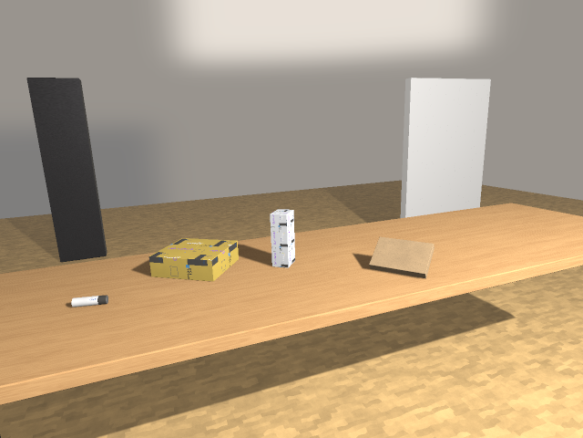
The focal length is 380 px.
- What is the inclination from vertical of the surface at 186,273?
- 0°
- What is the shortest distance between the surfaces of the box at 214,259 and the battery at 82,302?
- 0.137 meters
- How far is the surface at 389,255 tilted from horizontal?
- 35°
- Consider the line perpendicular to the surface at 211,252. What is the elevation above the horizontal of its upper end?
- 89°
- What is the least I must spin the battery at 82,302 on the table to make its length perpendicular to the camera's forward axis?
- 9°
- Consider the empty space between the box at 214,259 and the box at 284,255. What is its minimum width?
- 0.105 meters
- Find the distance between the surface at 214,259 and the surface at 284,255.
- 0.173 meters
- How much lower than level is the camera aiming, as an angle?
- 14°
